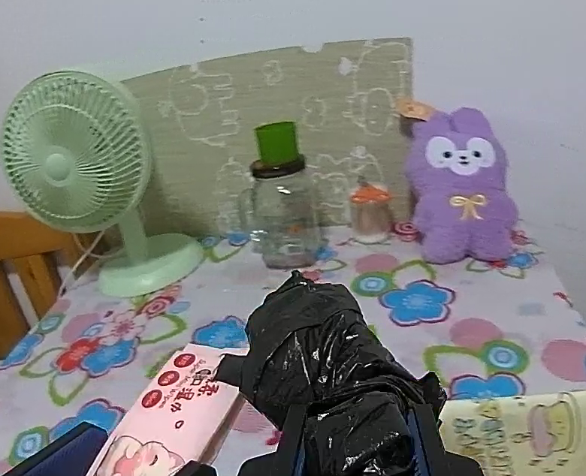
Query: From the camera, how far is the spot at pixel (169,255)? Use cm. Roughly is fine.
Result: 68 centimeters
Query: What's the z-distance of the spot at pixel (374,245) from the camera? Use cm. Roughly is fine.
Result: 65 centimeters
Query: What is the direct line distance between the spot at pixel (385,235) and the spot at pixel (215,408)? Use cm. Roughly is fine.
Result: 54 centimeters
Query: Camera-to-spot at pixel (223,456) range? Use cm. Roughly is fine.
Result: 34 centimeters
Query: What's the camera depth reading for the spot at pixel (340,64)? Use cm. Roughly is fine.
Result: 64 centimeters
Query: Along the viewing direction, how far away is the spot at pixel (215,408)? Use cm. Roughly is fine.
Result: 14 centimeters
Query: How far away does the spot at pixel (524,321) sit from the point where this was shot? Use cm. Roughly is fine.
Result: 43 centimeters
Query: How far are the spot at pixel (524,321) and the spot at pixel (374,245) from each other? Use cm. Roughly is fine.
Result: 26 centimeters
